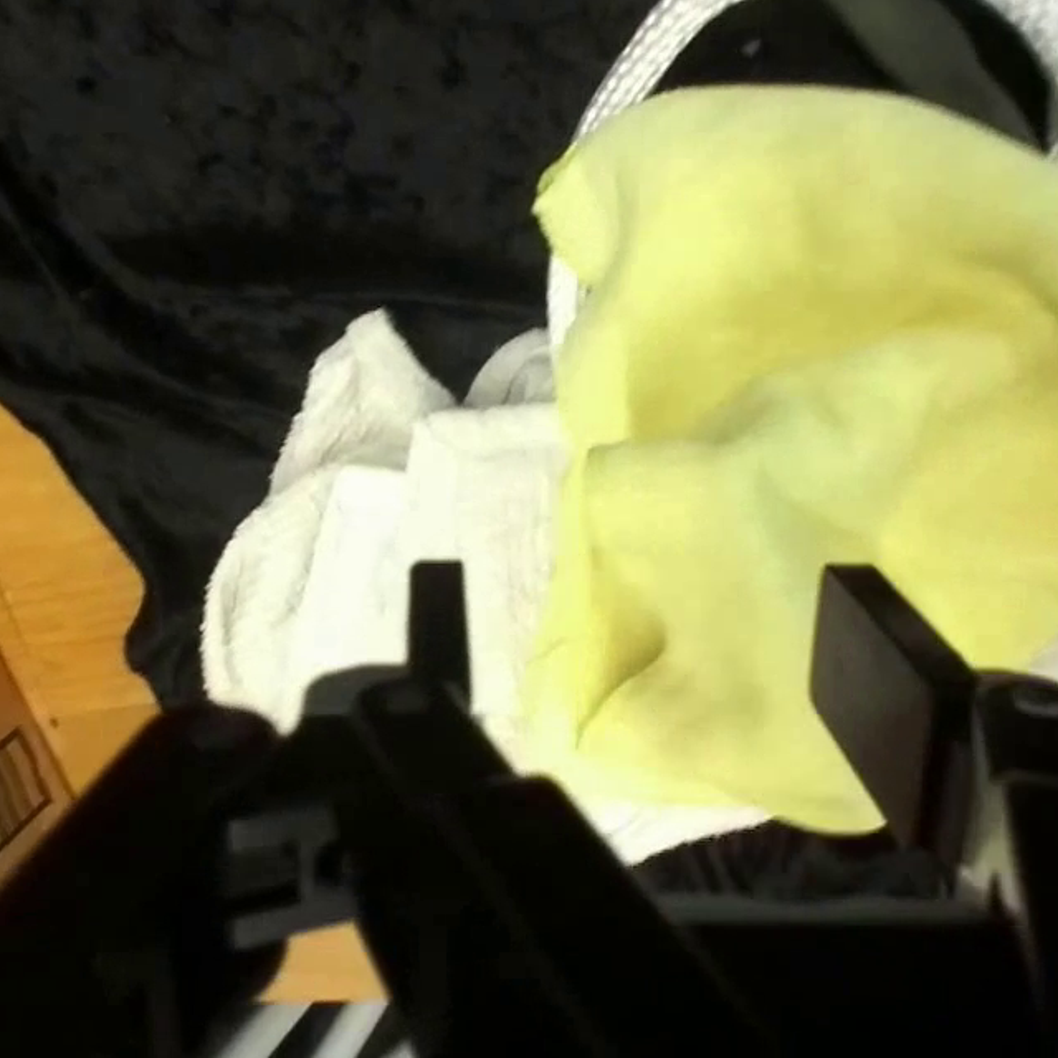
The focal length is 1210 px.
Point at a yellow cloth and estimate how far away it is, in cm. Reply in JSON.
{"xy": [893, 308], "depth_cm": 27.7}
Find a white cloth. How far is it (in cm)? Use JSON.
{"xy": [415, 476], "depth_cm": 37.3}
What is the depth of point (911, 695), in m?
0.135
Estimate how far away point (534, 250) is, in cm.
39.9
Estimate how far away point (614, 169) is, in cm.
30.7
